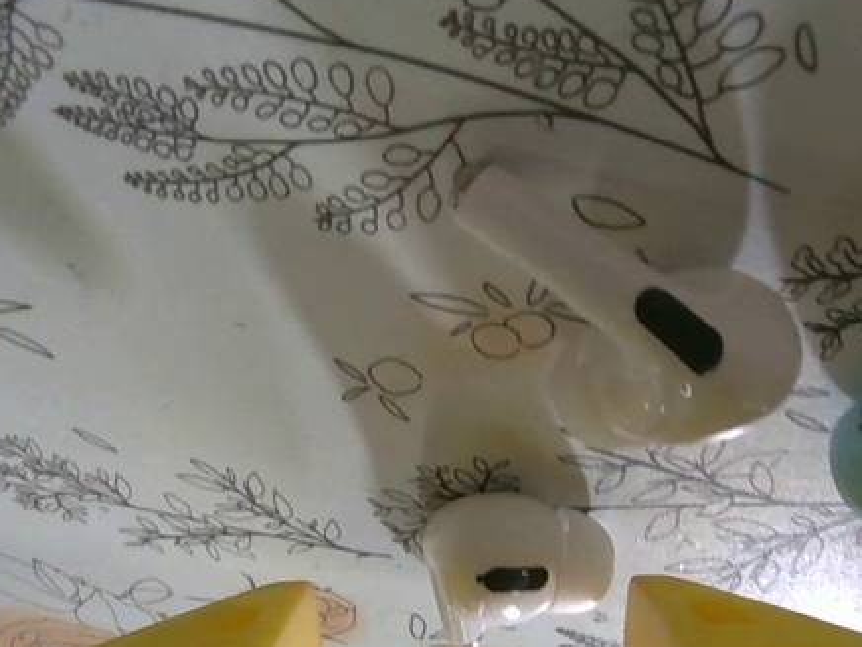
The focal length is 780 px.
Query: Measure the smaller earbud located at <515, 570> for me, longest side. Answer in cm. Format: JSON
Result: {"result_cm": 2.3}
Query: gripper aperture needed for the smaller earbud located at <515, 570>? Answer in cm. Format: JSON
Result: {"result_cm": 1.4}
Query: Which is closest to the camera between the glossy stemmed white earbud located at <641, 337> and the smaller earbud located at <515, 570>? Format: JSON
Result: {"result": "glossy stemmed white earbud"}
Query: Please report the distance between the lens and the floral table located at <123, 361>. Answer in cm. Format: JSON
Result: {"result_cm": 8.9}
